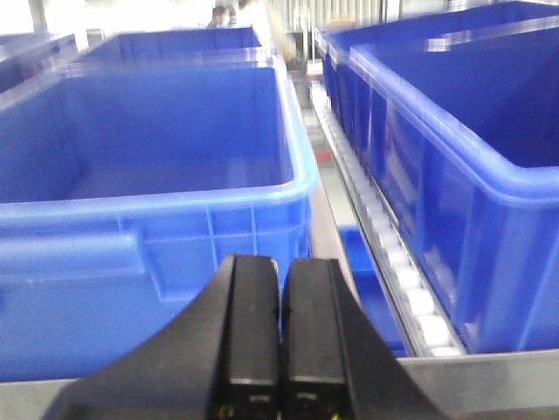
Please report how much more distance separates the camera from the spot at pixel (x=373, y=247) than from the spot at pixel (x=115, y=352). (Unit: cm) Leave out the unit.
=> 19
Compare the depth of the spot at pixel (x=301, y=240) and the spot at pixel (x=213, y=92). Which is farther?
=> spot at pixel (x=213, y=92)
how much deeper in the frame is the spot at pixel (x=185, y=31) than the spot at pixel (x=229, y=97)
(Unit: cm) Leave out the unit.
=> 43
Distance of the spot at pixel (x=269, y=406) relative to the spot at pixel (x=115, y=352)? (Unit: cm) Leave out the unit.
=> 28
